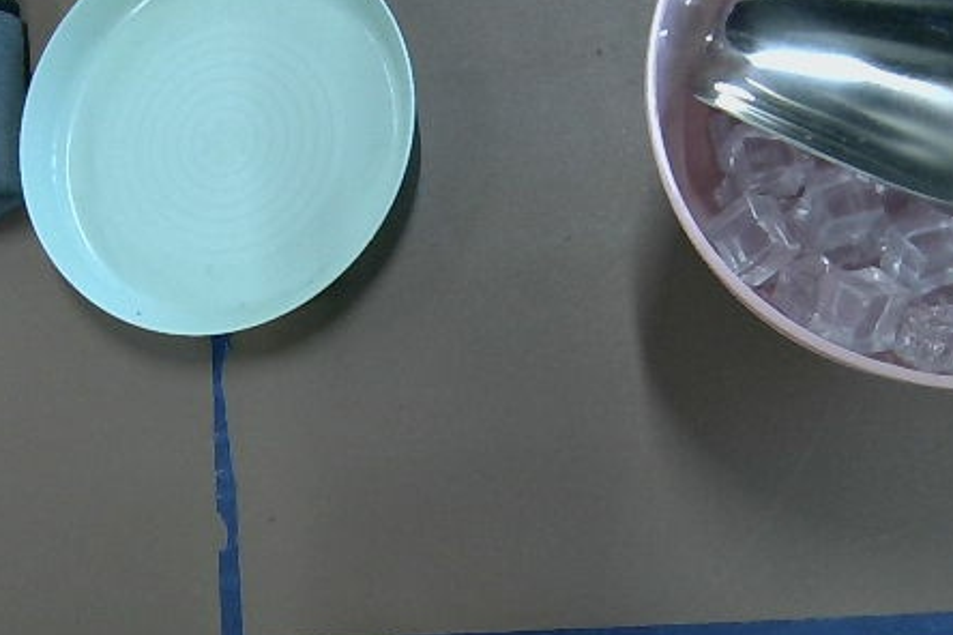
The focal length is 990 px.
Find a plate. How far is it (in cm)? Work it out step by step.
Position in the image: (220, 108)
Endpoints: (22, 129), (413, 129)
Apparent span = 413 − 22 = 391 px
Real span ≈ 18.4 cm
Distance from the camera = focal length × real span ÷ apparent span = 990 × 18.4 ÷ 391 = 46.6 cm
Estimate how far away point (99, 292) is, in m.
0.45
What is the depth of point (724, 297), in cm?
40.0
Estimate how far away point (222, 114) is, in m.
0.46
